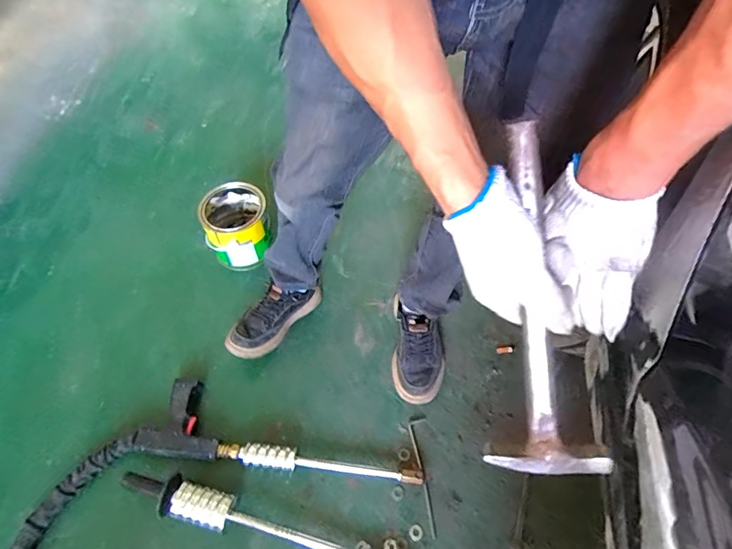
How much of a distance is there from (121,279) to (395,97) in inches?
41.38

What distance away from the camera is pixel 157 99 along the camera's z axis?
5.030ft

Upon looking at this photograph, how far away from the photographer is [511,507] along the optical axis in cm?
84.9

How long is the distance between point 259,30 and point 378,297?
139.5cm

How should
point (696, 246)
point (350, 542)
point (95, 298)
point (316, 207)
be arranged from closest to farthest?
point (696, 246) < point (316, 207) < point (350, 542) < point (95, 298)

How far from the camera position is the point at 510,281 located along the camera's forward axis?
1.238ft

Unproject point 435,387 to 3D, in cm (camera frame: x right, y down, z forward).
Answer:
(14.1, 23.4, 93.7)

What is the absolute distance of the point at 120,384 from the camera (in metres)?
0.937

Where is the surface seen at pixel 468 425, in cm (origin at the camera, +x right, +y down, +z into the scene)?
(20.6, 30.9, 93.6)

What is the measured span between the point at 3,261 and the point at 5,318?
20.0 centimetres

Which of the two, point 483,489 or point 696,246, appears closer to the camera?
point 696,246

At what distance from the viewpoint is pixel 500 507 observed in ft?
2.784

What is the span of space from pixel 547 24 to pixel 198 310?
0.936 m

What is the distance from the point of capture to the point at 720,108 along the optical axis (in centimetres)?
28.4

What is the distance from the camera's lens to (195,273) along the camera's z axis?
1.150 meters

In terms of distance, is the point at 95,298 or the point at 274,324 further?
the point at 95,298

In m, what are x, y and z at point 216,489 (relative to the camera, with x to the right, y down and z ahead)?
(-0.272, 0.384, 0.784)

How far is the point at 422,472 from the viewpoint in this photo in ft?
2.797

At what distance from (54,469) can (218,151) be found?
95.4 centimetres

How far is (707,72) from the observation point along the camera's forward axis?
27.2 cm

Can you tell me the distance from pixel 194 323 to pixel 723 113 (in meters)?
1.021

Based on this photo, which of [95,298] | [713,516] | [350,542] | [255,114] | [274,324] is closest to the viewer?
[713,516]

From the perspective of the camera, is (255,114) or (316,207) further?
(255,114)
